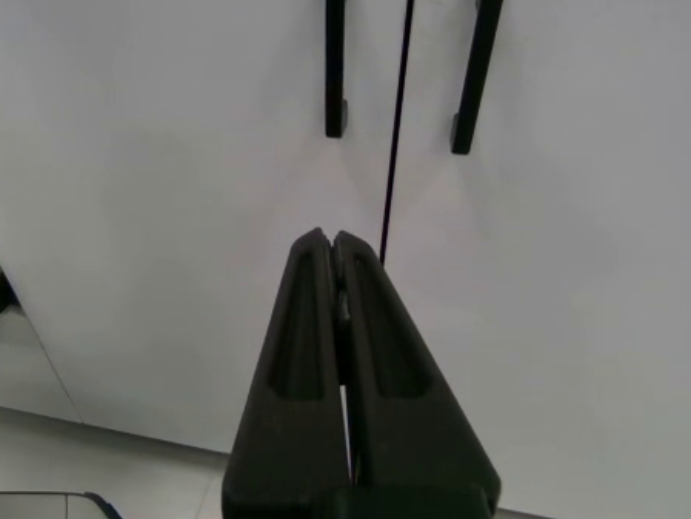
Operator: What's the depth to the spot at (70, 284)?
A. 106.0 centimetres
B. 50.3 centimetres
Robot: B
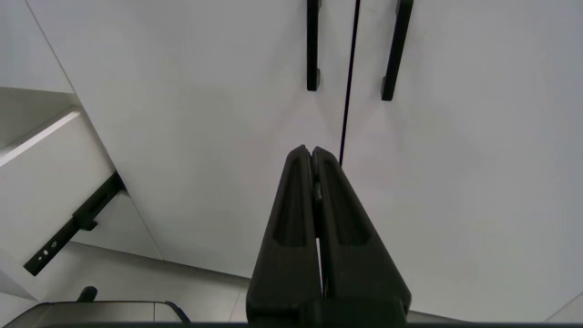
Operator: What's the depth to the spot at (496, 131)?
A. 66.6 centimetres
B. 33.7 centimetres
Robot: B
